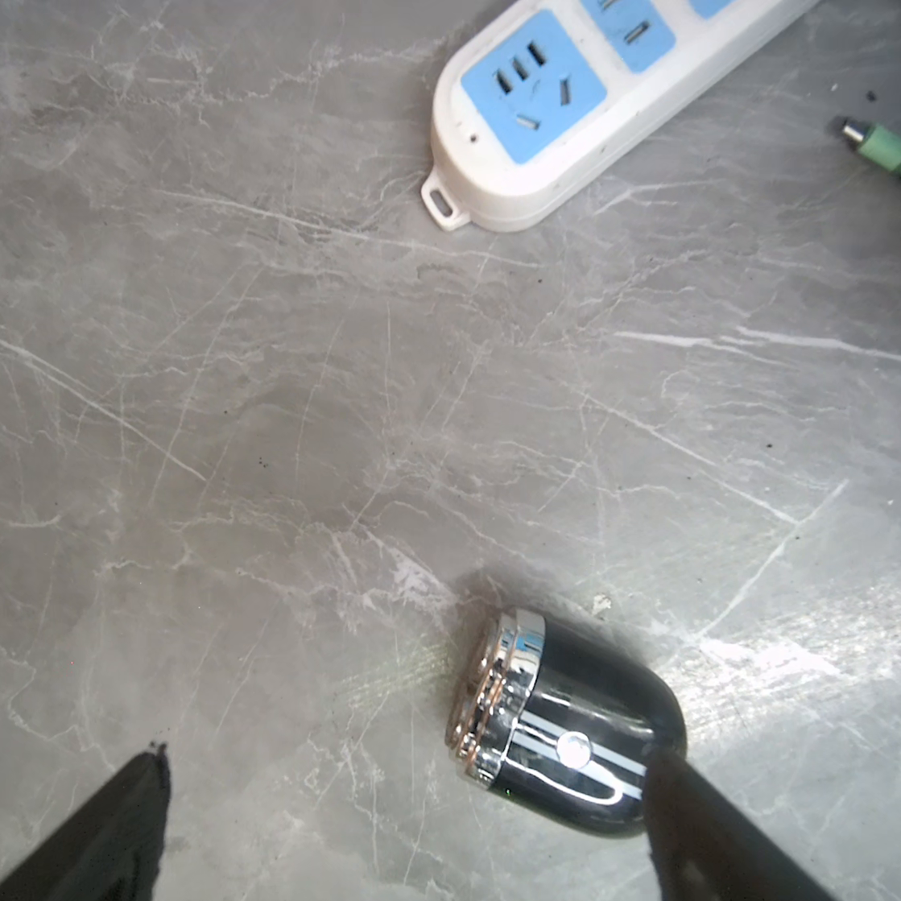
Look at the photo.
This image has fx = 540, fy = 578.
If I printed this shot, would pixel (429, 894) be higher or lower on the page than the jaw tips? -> lower
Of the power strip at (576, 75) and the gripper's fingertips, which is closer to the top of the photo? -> the power strip at (576, 75)
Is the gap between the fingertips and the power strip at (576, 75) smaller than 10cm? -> nope
